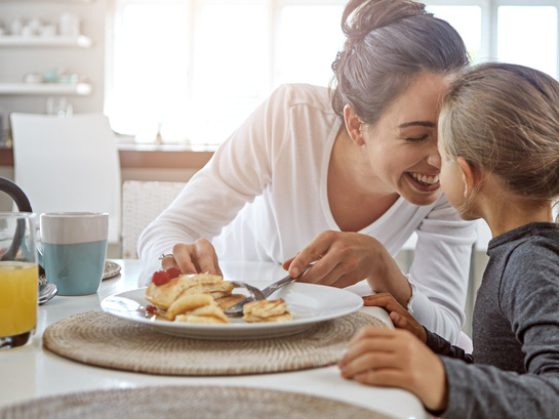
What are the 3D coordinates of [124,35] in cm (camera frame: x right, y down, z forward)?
(-136, -154, 590)

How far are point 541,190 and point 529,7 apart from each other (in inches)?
203

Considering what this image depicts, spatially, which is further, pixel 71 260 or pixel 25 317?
pixel 71 260

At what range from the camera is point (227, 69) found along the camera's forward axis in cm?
578

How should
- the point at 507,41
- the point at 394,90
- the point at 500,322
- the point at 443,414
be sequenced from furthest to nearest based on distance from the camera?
1. the point at 507,41
2. the point at 394,90
3. the point at 500,322
4. the point at 443,414

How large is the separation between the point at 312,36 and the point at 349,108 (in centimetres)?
450

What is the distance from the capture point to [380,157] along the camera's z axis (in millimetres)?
1325

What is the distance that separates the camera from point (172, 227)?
1.38 meters

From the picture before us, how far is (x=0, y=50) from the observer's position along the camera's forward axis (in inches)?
226

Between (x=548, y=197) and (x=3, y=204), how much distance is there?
6.78 feet

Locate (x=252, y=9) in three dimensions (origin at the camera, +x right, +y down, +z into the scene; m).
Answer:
(-0.23, -1.74, 5.79)

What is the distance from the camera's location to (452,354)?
1.06 m

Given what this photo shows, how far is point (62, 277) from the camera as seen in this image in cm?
101

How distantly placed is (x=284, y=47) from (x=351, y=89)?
4480 millimetres

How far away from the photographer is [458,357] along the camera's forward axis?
1.07 meters

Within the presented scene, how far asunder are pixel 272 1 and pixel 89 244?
16.6 feet

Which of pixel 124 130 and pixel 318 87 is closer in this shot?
pixel 318 87

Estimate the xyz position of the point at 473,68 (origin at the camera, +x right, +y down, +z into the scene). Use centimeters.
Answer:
(33, -24, 112)

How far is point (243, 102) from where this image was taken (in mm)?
5771

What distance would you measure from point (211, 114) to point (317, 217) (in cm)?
439

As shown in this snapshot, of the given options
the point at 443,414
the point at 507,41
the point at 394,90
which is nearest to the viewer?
the point at 443,414

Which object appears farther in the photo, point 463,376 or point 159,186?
point 159,186

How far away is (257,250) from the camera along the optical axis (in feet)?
5.59
